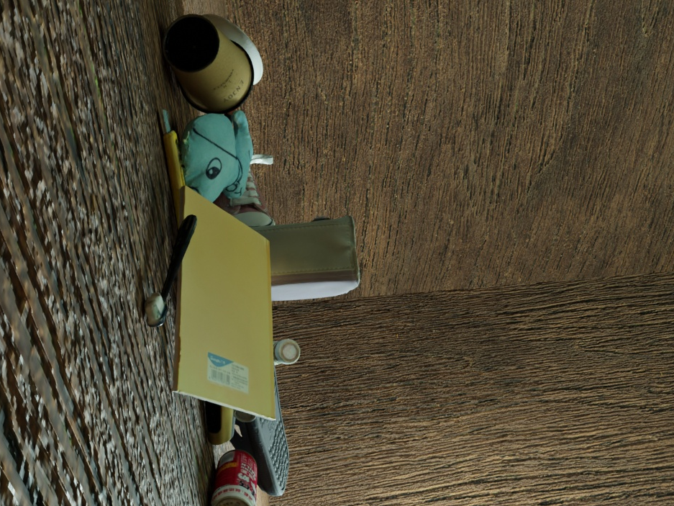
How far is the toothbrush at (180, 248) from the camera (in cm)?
54.7
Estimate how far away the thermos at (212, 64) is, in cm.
74.5
